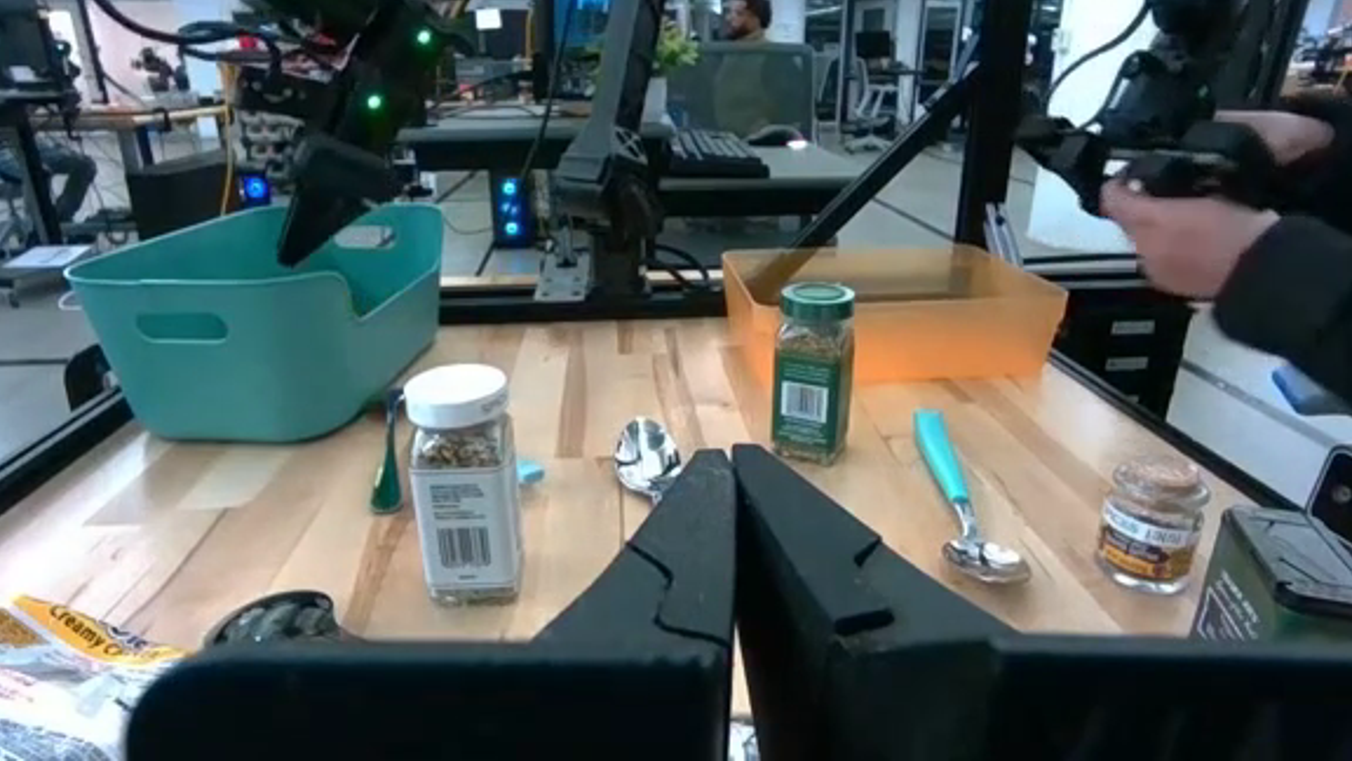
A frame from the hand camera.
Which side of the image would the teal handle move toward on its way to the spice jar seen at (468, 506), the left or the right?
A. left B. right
A
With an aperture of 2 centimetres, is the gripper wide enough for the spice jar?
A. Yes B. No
B
